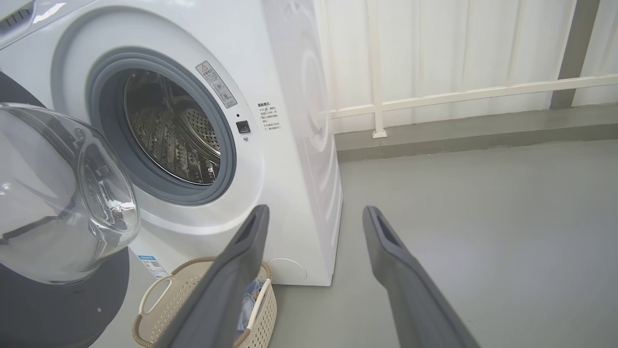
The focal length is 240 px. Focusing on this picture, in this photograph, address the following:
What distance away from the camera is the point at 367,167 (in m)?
1.166

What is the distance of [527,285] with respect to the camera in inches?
20.88

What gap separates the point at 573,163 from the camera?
84.0 cm

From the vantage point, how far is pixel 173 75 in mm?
406

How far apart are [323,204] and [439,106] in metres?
1.044

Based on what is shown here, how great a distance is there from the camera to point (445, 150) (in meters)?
1.108

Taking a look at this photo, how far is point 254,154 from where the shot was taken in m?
0.464

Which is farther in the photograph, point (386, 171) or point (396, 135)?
point (396, 135)

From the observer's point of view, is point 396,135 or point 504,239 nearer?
point 504,239

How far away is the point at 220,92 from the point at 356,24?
92.6cm

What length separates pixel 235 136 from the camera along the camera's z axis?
17.86 inches

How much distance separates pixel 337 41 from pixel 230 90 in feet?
2.976

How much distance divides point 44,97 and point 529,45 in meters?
1.628

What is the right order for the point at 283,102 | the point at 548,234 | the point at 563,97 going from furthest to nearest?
the point at 563,97 > the point at 548,234 > the point at 283,102

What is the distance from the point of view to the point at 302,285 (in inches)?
26.26

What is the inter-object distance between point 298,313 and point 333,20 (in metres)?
1.174

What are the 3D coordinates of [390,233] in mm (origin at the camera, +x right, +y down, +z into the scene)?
(32, 16, 91)

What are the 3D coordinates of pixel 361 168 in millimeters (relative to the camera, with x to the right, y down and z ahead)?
(263, -118, 1170)

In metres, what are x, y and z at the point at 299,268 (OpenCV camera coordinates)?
(-0.022, 0.190, 0.599)

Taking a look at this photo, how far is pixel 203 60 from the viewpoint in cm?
38.6

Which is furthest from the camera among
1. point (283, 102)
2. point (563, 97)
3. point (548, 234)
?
point (563, 97)

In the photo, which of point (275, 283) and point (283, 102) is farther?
point (275, 283)

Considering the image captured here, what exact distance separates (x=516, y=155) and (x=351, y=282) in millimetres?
908
